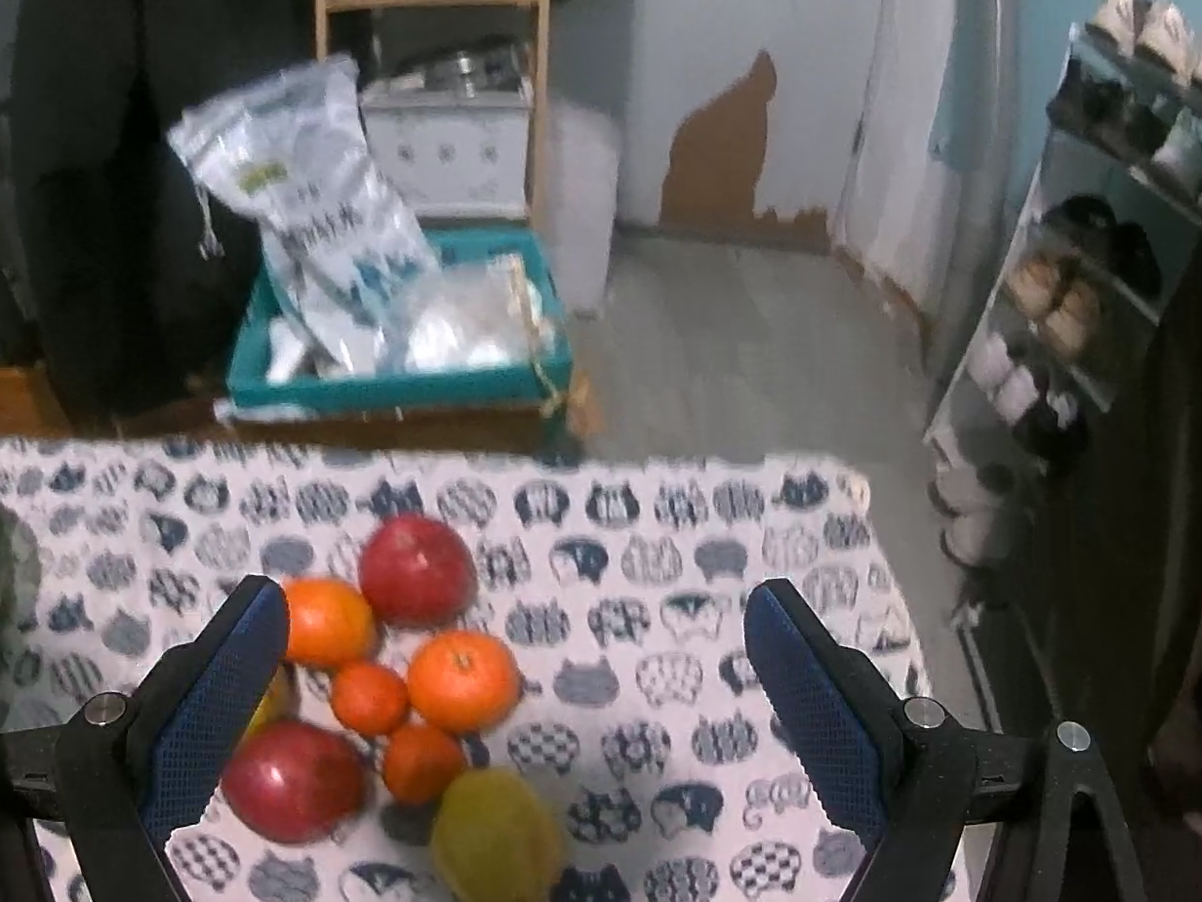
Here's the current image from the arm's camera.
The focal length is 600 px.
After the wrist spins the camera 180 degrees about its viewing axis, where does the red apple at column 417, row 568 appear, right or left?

Right.

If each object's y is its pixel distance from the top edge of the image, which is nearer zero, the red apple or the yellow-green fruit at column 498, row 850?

The red apple.

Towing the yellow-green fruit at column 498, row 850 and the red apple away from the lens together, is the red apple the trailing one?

No.

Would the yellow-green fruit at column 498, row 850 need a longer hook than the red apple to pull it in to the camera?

No.

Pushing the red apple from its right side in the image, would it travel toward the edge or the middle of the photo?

The edge.

